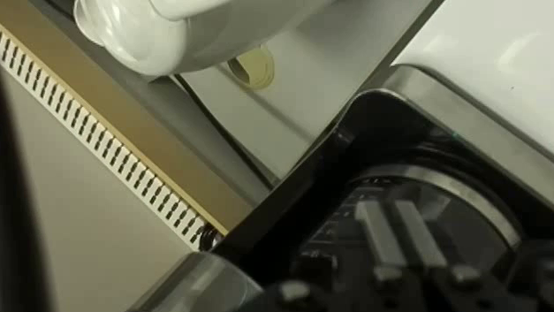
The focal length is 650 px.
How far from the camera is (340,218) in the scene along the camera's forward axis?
38.2 cm

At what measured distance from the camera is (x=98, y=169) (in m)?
0.73

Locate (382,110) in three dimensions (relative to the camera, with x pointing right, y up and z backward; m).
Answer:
(0.069, 0.030, -0.427)

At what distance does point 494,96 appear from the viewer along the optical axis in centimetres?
42.9

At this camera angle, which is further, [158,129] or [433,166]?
[158,129]

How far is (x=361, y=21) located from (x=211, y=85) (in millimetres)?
225

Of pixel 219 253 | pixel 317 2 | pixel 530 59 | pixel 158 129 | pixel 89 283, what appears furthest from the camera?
pixel 158 129

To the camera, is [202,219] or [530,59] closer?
[530,59]

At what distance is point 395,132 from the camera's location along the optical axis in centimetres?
42.8

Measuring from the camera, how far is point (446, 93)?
429 mm

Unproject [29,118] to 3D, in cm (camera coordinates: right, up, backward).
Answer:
(-28.1, 4.2, -73.6)

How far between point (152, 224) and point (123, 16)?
0.31 metres

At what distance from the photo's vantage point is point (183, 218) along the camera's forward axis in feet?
2.28

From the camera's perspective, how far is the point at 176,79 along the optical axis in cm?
79.8

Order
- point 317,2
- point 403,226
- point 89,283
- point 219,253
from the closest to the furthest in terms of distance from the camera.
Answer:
point 403,226
point 219,253
point 317,2
point 89,283

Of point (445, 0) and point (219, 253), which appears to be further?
point (445, 0)

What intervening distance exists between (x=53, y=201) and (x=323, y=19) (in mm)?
341

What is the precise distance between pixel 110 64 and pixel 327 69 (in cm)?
28.0

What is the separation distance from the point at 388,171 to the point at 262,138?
366 millimetres

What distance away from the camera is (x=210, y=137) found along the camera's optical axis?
0.77m

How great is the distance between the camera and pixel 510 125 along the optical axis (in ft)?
1.42

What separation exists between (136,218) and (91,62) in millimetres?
187

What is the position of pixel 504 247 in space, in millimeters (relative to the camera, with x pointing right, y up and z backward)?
(132, -54, -376)
